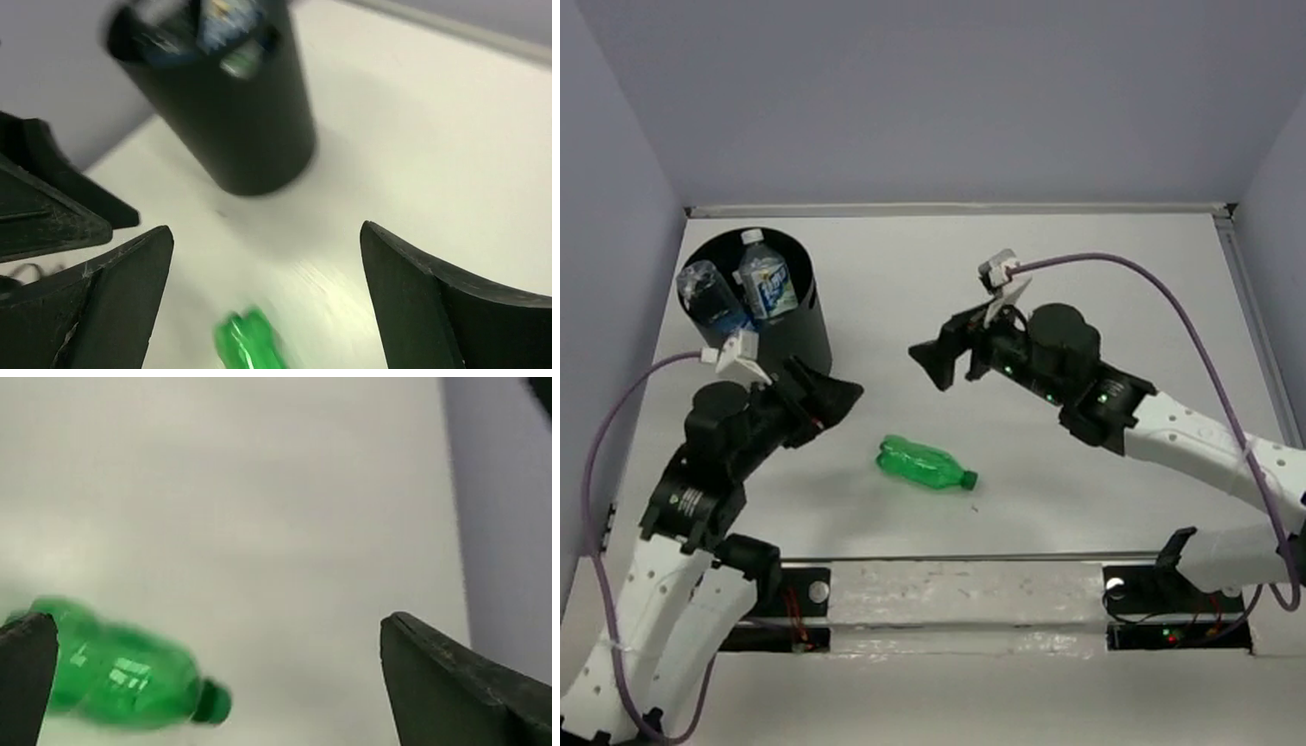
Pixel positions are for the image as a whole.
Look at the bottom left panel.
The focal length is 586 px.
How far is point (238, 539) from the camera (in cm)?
49.2
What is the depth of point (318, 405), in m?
0.618
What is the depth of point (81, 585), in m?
0.376
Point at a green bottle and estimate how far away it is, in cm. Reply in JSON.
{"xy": [118, 672], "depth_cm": 33.8}
